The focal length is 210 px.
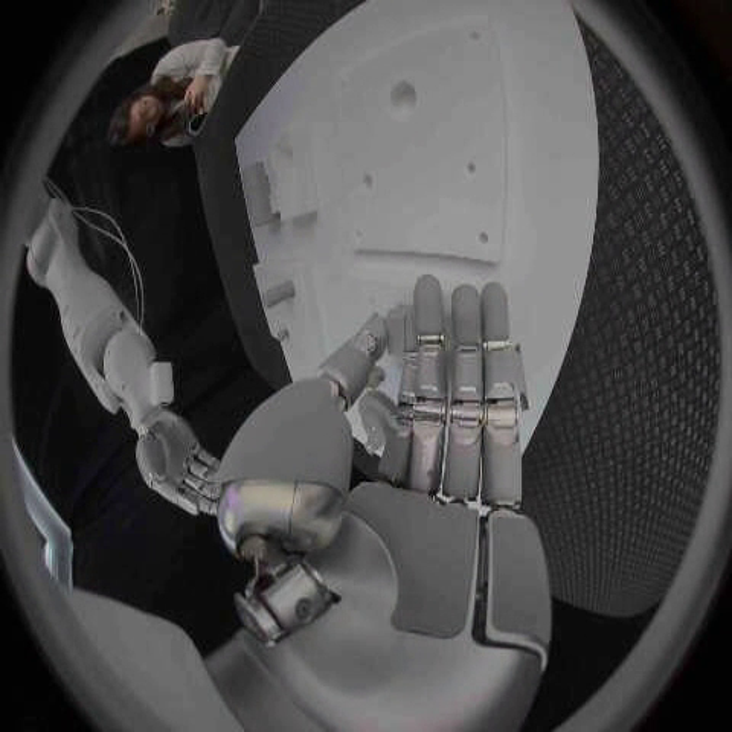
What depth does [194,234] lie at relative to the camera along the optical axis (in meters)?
0.44

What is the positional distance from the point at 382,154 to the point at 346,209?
44 mm

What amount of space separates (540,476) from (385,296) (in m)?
0.18

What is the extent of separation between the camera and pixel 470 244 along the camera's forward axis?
0.10 meters

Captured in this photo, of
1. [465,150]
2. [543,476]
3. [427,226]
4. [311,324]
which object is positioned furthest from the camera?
[311,324]

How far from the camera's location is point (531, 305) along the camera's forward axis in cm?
9.4

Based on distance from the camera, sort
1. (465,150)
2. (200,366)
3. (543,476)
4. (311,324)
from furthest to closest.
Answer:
(200,366) → (311,324) → (543,476) → (465,150)

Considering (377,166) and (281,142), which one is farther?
(281,142)

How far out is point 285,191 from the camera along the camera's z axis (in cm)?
15.0

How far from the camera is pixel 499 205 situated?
78 mm

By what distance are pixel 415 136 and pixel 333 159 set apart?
6.8 centimetres

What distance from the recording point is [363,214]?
0.422 feet

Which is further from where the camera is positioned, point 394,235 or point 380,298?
point 380,298

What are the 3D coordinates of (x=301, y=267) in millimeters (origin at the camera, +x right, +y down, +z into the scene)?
(-70, -83, 200)

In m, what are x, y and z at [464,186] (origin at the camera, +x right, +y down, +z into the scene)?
(0.048, -0.073, 0.084)

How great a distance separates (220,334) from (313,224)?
673 millimetres

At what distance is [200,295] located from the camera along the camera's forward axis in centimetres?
53.2

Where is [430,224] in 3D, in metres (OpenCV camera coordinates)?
(0.035, -0.065, 0.105)

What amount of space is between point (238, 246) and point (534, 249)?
443mm

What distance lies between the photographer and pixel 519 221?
3.14 inches

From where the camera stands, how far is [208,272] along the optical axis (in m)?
0.52

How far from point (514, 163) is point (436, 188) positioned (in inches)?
1.68

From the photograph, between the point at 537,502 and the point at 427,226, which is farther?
the point at 537,502
